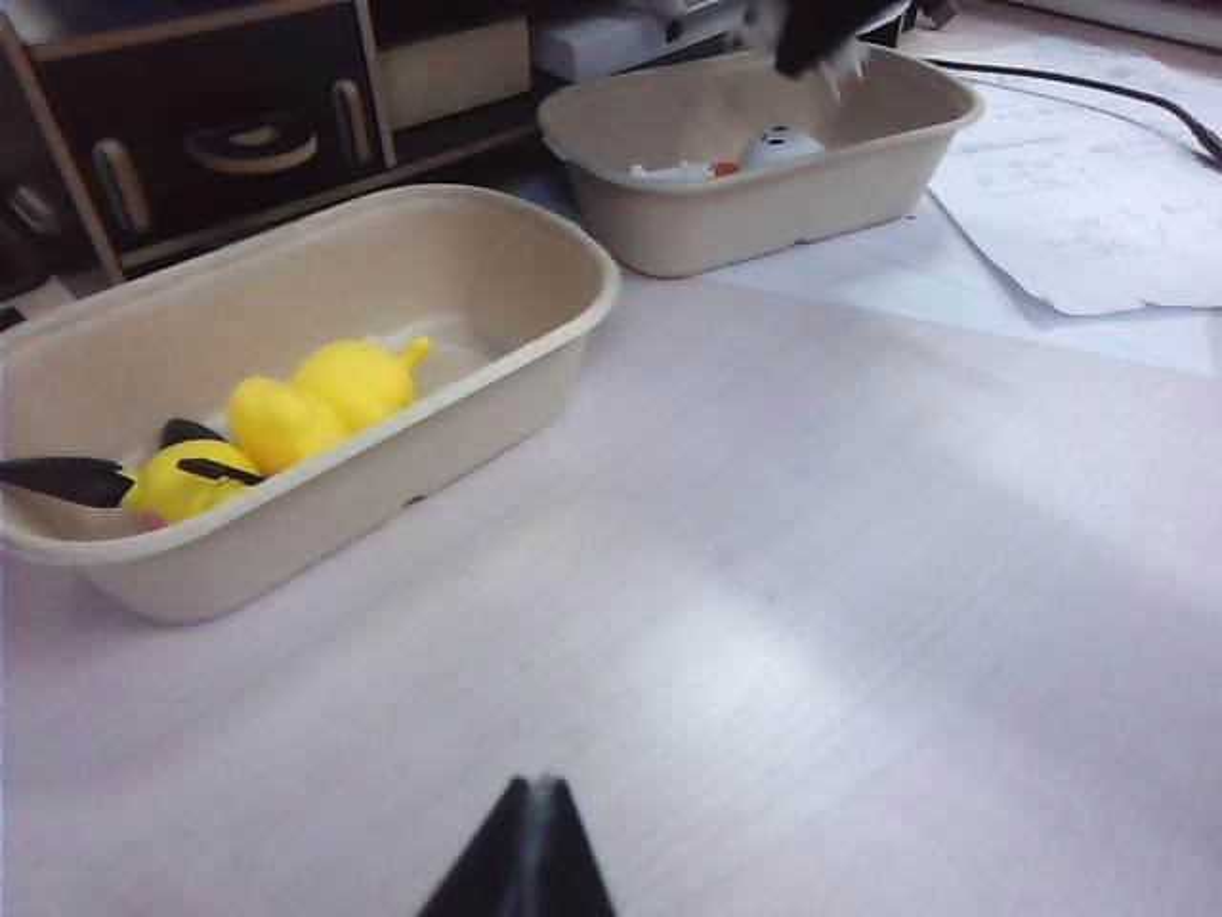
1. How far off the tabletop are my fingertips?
3.7 inches
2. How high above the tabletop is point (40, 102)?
3.8 inches
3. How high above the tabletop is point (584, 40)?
2.3 inches
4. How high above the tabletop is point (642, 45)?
1.9 inches
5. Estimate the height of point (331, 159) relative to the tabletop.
2.2 inches
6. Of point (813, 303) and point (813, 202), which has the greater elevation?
point (813, 202)
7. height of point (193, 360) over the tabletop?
0.8 inches
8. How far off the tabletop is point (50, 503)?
1.0 inches
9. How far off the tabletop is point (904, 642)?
0.0 inches
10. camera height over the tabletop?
7.4 inches
